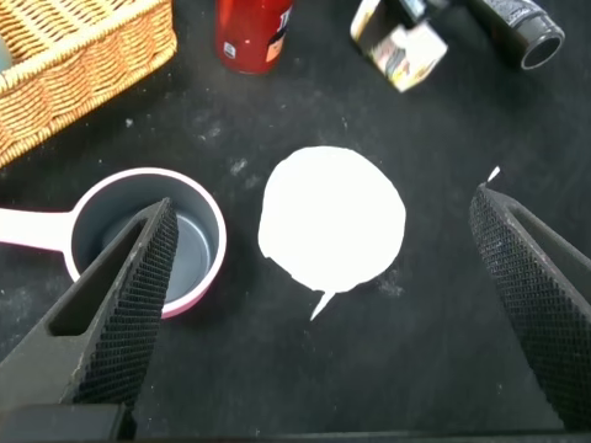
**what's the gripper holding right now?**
nothing, the jaws are open

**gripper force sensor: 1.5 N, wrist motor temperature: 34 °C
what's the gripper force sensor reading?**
the gripper force sensor reads 1.5 N.

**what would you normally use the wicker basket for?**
storing or carrying things

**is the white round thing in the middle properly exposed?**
no, it's so bright that its surface detail is washed out.

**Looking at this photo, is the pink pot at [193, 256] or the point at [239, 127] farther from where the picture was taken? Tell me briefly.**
Probably the point at [239, 127].

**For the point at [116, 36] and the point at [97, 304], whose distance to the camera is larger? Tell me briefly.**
The point at [116, 36] is farther.

